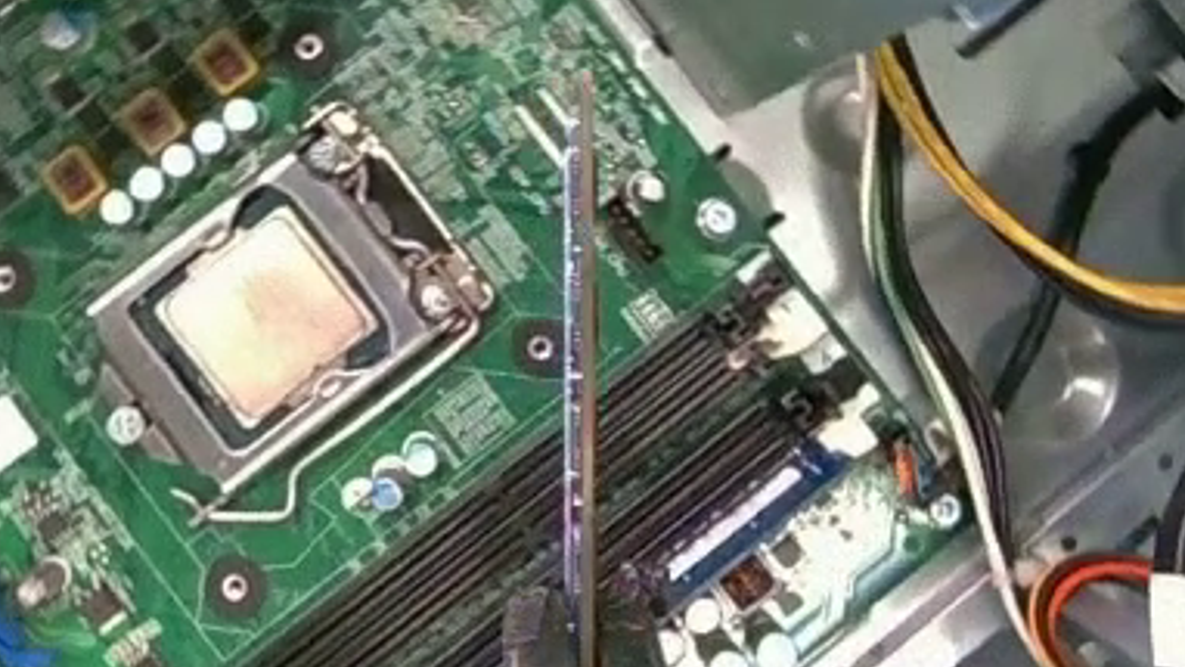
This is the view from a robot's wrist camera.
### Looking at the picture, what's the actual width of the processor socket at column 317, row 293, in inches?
2.6 in.

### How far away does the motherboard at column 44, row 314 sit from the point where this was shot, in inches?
9.5 in.

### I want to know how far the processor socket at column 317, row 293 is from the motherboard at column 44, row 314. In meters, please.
0.055 m.

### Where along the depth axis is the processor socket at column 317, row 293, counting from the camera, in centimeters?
23.6 cm.

